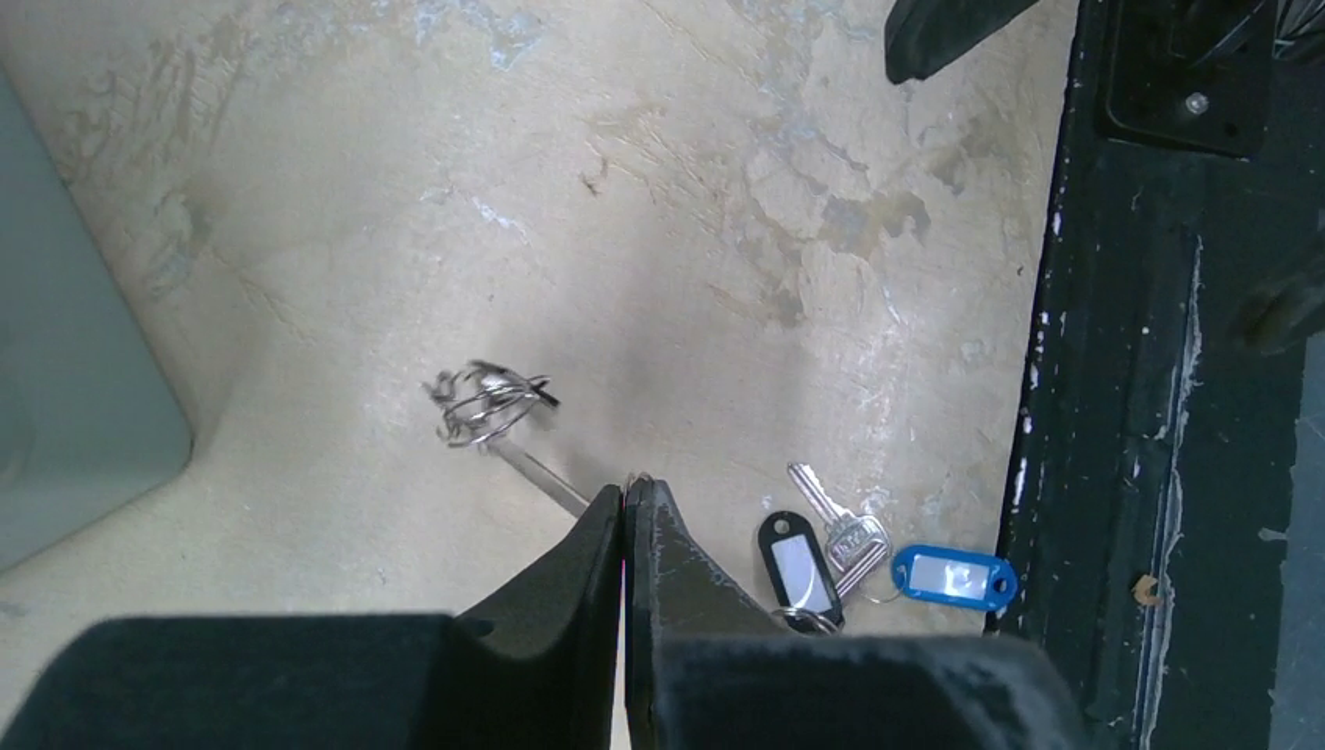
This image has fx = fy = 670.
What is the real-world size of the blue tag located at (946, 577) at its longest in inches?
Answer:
2.0
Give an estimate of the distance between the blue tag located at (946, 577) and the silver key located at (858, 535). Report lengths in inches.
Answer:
1.5
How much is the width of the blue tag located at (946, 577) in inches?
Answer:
0.8
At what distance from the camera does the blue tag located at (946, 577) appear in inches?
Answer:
10.4
